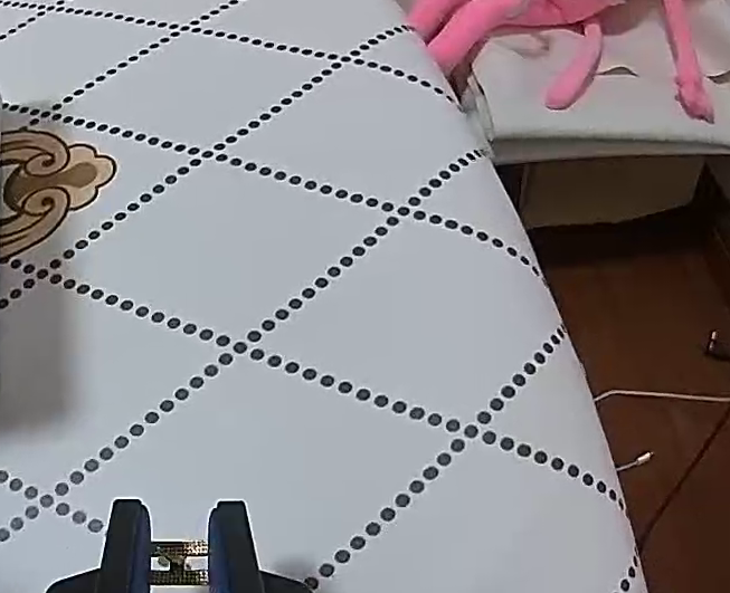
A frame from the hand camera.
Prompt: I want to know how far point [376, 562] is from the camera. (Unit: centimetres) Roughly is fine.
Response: 15 cm from the camera.

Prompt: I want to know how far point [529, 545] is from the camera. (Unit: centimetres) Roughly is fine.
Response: 15 cm from the camera.

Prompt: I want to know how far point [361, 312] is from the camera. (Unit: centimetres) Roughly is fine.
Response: 18 cm from the camera.

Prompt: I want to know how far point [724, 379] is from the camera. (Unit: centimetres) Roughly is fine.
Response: 67 cm from the camera.

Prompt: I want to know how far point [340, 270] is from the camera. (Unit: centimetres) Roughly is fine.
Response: 18 cm from the camera.

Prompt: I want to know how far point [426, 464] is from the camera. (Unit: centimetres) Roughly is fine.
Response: 16 cm from the camera.

